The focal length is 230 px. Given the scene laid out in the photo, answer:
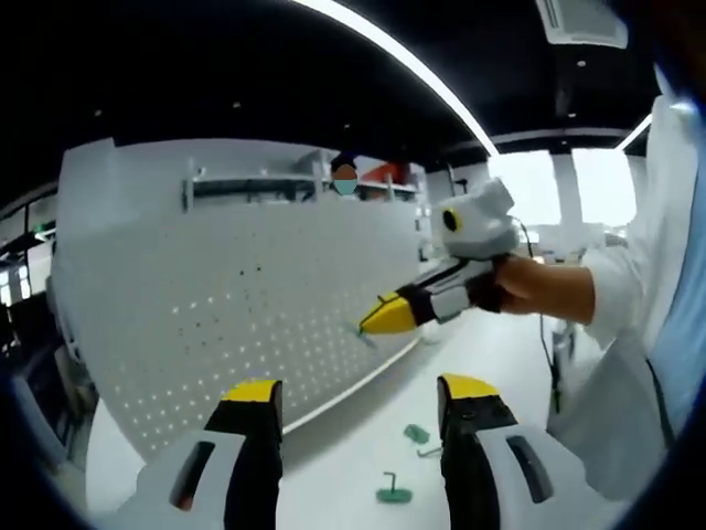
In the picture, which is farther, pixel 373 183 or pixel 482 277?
pixel 373 183

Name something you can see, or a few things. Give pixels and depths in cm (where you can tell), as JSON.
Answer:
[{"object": "white sleeve", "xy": [618, 287]}, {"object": "table", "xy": [331, 464], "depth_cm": 25.5}, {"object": "white pegboard mounting plate", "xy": [221, 298], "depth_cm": 26.9}]

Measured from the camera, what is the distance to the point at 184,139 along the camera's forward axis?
1.86m

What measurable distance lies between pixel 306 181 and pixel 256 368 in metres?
2.70

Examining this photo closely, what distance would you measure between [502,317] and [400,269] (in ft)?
1.36

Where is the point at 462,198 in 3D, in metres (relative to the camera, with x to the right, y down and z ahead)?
(0.101, -0.068, 0.200)

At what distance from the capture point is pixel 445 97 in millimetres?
2130

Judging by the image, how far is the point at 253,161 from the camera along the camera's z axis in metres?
2.53

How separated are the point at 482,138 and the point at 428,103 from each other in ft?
4.91

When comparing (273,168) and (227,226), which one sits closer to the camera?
(227,226)

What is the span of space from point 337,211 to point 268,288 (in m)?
0.18

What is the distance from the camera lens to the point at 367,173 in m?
3.95

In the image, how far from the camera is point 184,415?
212 mm

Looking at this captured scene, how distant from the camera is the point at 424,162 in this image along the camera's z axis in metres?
4.87

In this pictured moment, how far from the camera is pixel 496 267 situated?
0.19 m

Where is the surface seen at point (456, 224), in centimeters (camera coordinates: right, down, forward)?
(9.6, -4.3, 20.8)

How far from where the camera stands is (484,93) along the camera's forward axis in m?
2.25

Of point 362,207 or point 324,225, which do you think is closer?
point 324,225
